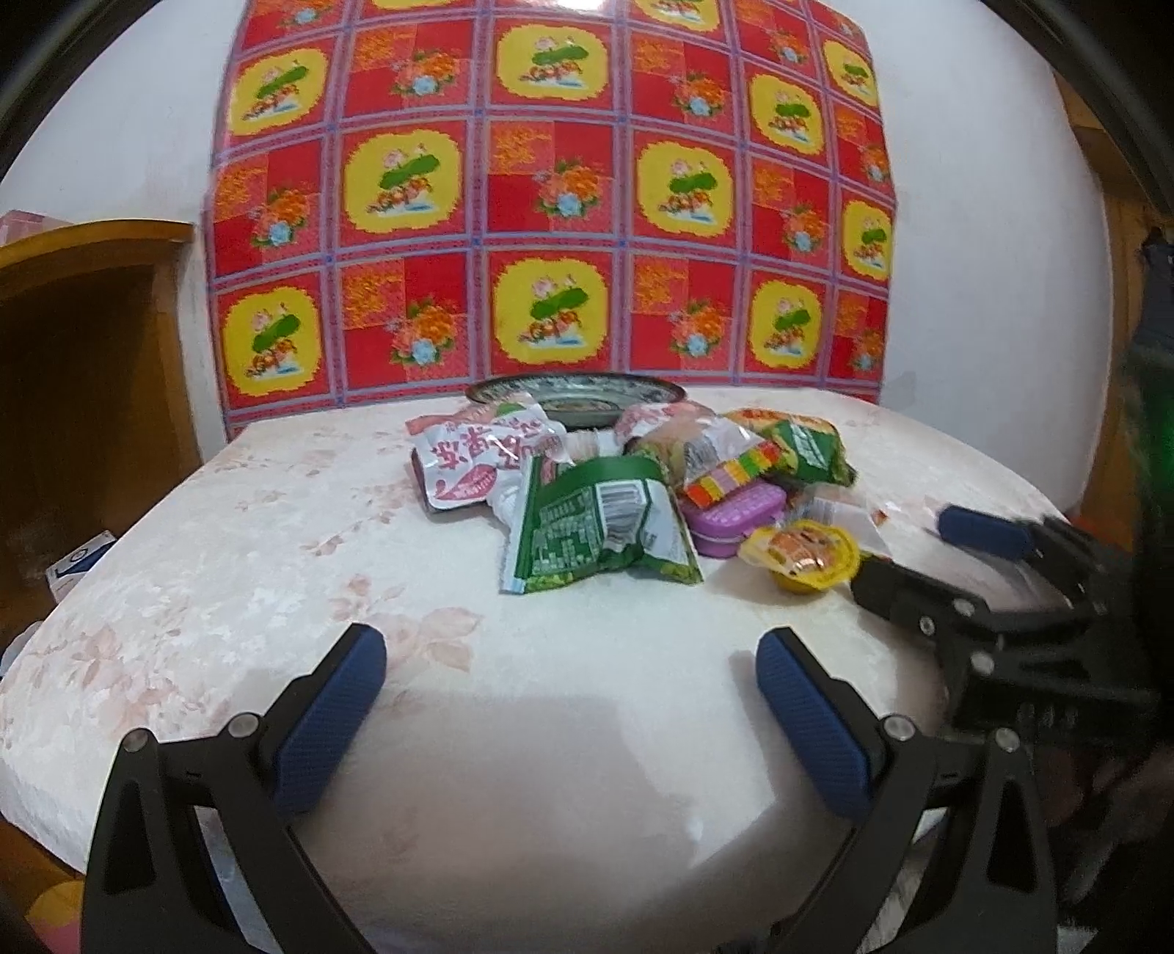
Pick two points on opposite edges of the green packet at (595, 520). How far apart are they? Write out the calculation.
Real size: about 5.9 cm
Edge pixels: (511, 526), (679, 516)
Size in pixels = sqrt((679 - 511)^2 + (526 - 516)^2) = 168 px
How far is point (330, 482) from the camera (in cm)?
23.0
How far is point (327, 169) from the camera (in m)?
0.305
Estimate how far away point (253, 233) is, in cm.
31.2
